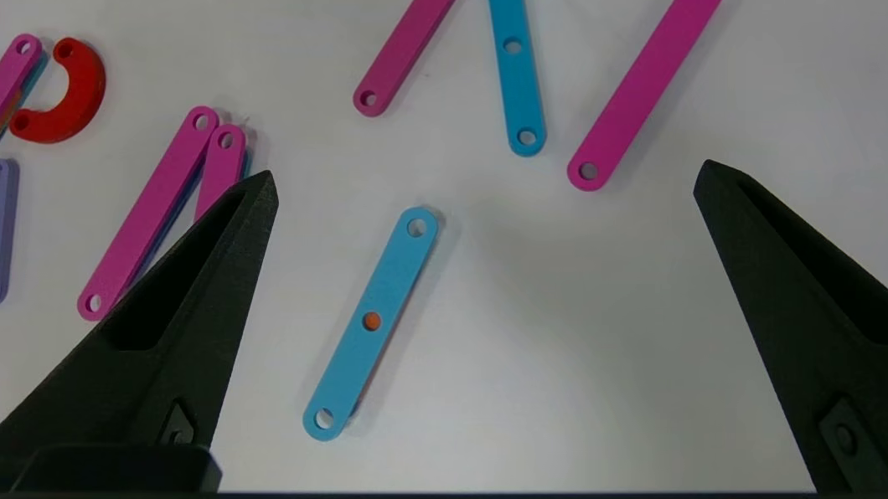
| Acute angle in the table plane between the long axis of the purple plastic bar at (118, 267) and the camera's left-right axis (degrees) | 62 degrees |
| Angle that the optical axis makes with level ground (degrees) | 79 degrees |
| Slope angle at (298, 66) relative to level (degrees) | 0 degrees |
